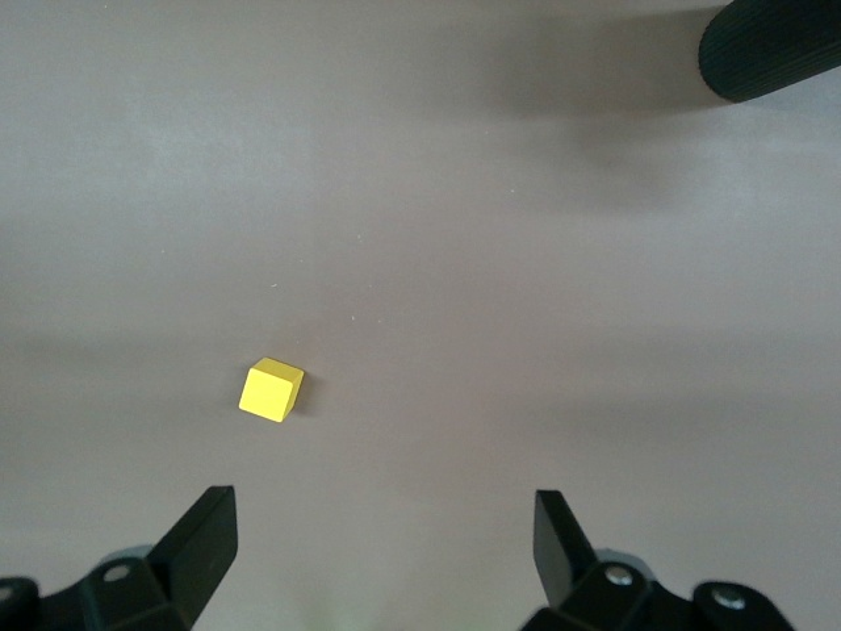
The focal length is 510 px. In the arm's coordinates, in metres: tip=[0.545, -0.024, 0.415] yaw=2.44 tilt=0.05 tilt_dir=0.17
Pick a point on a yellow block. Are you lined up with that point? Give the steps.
Yellow block: pixel (272, 381)
Where the gripper would land: (423, 312)
Error right in the picture ≈ -0.160 m
Error up in the picture ≈ -0.067 m
Picture right, in the arm's axes = (cos(yaw), sin(yaw)) = (cos(2.44), sin(2.44)) = (-0.764, 0.645)
Picture up, in the arm's axes = (-sin(yaw), cos(yaw)) = (-0.645, -0.764)
Move = error right * picture right + error up * picture up = -0.160 * (-0.764, 0.645) + (-0.067) * (-0.645, -0.764) = (0.165, -0.052) m
Goal = tip + move = (0.545, -0.024) + (0.165, -0.052) = (0.710, -0.076) m
Length of the move = sqrt(0.165^2 + (-0.052)^2) = 0.173 m
Lined up (within 0.02 m)? 0.173 >= 0.02, so no
